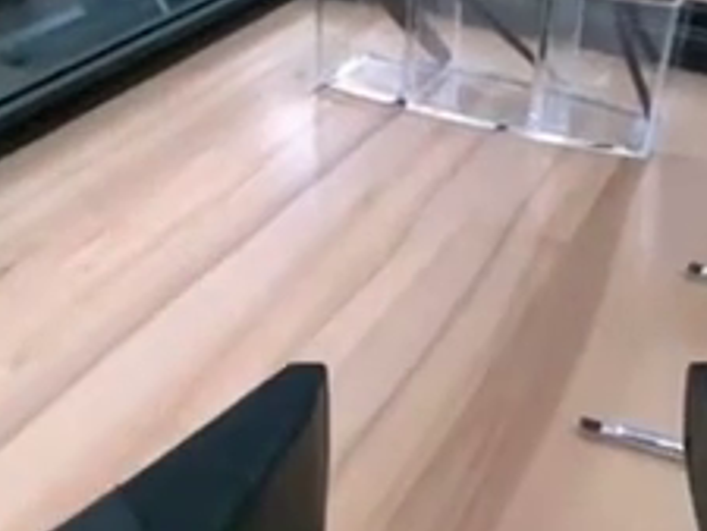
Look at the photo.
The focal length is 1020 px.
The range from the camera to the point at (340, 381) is 34 cm.
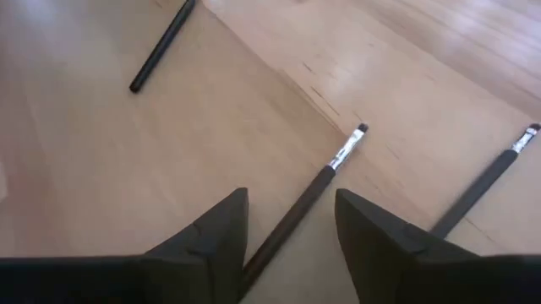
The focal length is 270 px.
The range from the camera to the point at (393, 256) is 7 cm.
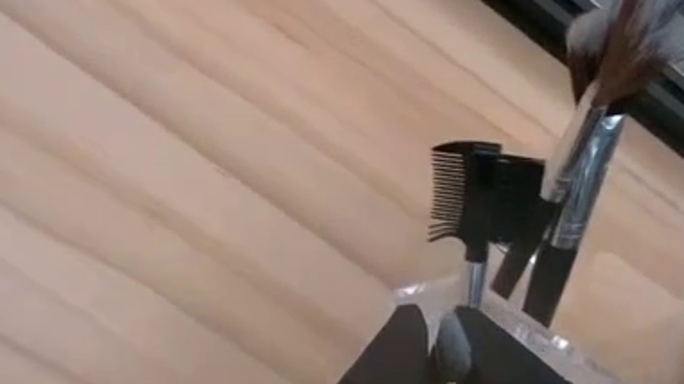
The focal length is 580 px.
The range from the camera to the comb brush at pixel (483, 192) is 13 cm.
